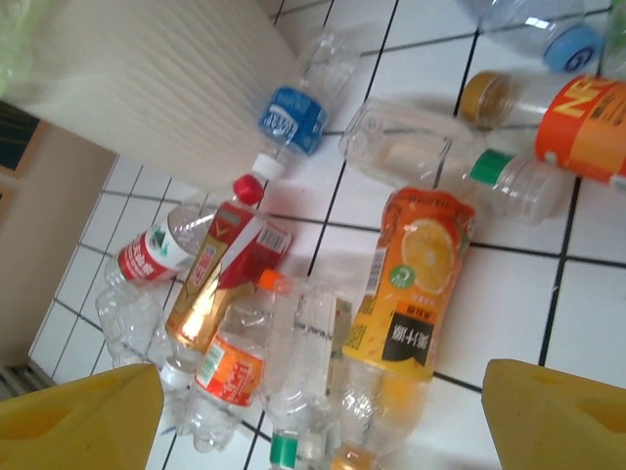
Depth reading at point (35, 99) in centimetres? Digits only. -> 30.6
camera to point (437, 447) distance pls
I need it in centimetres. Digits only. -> 25.9
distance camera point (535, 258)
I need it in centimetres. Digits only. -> 26.5
